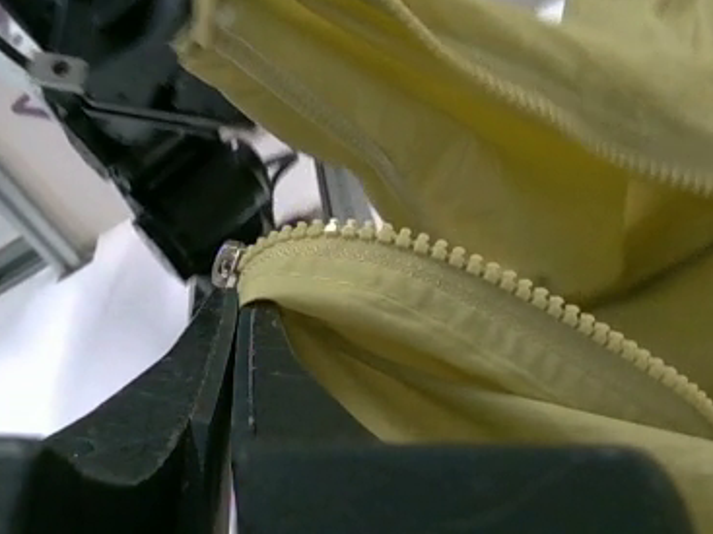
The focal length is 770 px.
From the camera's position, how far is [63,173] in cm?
77.6

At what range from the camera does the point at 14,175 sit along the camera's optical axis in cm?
75.4

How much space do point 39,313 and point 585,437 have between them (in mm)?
726

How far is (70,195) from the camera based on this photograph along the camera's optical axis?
0.79 meters

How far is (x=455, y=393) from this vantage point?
0.14 m

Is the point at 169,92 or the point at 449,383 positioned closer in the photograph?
the point at 449,383

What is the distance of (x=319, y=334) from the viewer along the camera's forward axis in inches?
5.48

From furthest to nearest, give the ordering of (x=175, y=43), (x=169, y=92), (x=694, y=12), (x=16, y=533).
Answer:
1. (x=694, y=12)
2. (x=169, y=92)
3. (x=175, y=43)
4. (x=16, y=533)

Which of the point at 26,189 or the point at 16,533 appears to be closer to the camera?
the point at 16,533

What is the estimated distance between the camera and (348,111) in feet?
0.67

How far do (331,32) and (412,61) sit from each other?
0.03 m

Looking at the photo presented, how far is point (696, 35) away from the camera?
499 mm

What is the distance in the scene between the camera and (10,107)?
0.72 metres

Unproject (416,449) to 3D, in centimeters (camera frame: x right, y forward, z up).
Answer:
(0.3, 3.4, -0.8)

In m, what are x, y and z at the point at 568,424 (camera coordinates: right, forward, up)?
(0.037, 0.140, -0.027)

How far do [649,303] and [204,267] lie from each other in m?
0.25

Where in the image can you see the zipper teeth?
(449, 259)

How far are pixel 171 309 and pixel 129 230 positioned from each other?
213 millimetres
